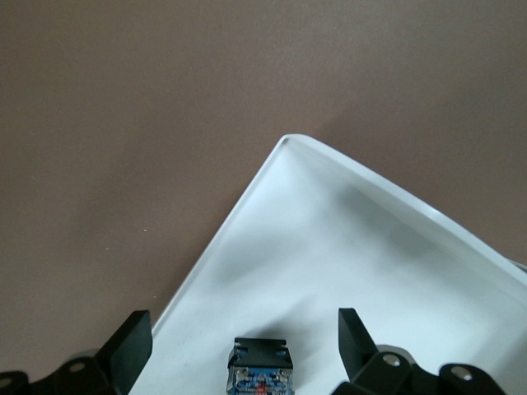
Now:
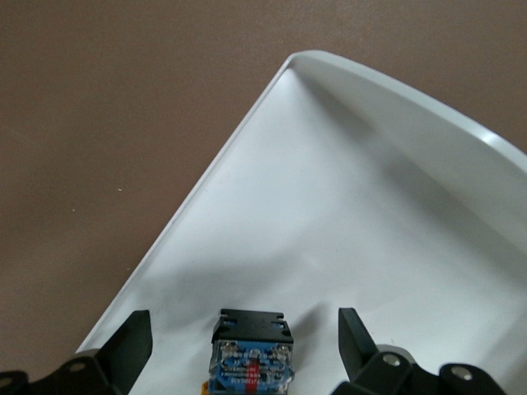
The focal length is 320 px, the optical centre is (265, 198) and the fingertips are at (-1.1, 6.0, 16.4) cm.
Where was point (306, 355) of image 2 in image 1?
[304, 376]
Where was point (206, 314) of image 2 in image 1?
[222, 343]
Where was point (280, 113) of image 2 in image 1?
[277, 180]
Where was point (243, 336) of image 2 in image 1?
[252, 363]
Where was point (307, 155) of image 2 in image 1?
[301, 213]
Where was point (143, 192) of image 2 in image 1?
[165, 231]
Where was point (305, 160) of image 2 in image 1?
[300, 217]
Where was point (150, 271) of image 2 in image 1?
[177, 308]
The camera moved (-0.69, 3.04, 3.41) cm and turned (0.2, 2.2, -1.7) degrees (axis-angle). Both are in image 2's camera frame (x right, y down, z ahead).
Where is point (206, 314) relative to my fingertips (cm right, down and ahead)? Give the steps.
Same point in image 1: (222, 343)
Lens distortion: small
With the camera's turn undone = (222, 343) rotated by (-0.2, -2.2, 1.7) degrees = (205, 344)
Shift in y = 344 - 314 = 30 px
Pixels from centre = 344 - 198 = 146 px
Depth = (focal length · move down - pixels from centre · move ahead) / shift = (320 · 3.04 - 146 · 3.41) / 30 = (972.8 - 497.86) / 30 = 474.94 / 30 = 15.8 cm
Right of the camera = (x - centre x) · depth / focal length = (206 - 265) · 15.8 / 320 = -2.9 cm
Down from the camera = (y - centre y) · depth / focal length = (314 - 198) · 15.8 / 320 = 5.7 cm
Offset = (right, down, depth) - fingertips = (-2.9, 5.7, 15.8) - (-1.1, 6.0, 16.4) = (-1.8, -0.3, -0.6) cm
Would closing now pinch that exact spot? yes
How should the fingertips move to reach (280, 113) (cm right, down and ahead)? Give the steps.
Same point in image 1: (277, 180)
Lens distortion: small
With the camera's turn undone = (277, 180) rotated by (-0.2, -2.2, 1.7) degrees = (265, 181)
Shift in y = 181 - 113 = 68 px
Pixels from centre = 181 - 198 = -17 px
Depth = (focal length · move down - pixels from centre · move ahead) / shift = (320 · 3.04 - (-17) · 3.41) / 68 = (972.8 - (-57.97)) / 68 = 1030.77 / 68 = 15.2 cm
Right of the camera = (x - centre x) · depth / focal length = (280 - 265) · 15.2 / 320 = 0.7 cm
Down from the camera = (y - centre y) · depth / focal length = (113 - 198) · 15.2 / 320 = -4.0 cm
Offset = (right, down, depth) - fingertips = (0.7, -4.0, 15.2) - (-1.1, 6.0, 16.4) = (1.8, -10.0, -1.2) cm
Would closing now pinch that exact spot? no
